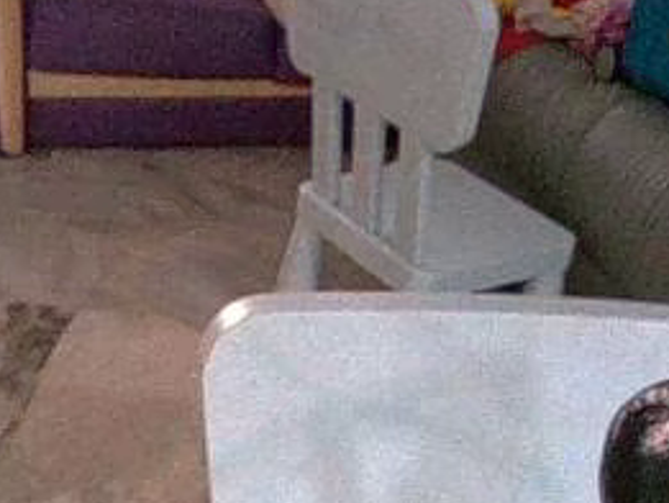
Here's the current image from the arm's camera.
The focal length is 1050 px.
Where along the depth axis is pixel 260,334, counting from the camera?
0.500 m

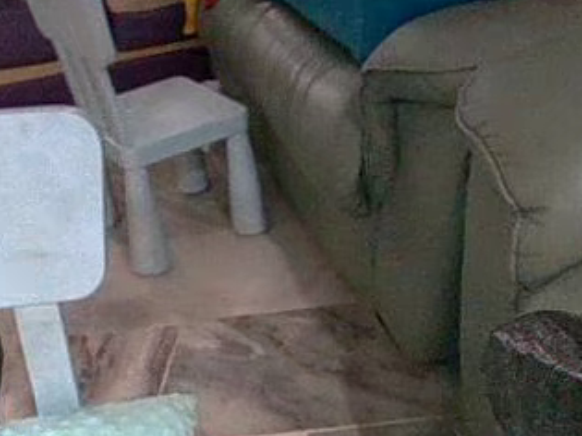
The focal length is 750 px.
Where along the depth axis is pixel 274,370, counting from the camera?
1.253 m

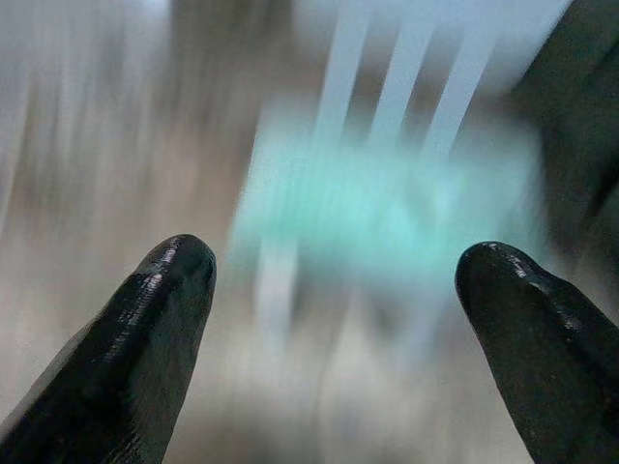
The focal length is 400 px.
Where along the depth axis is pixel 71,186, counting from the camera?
0.832 m

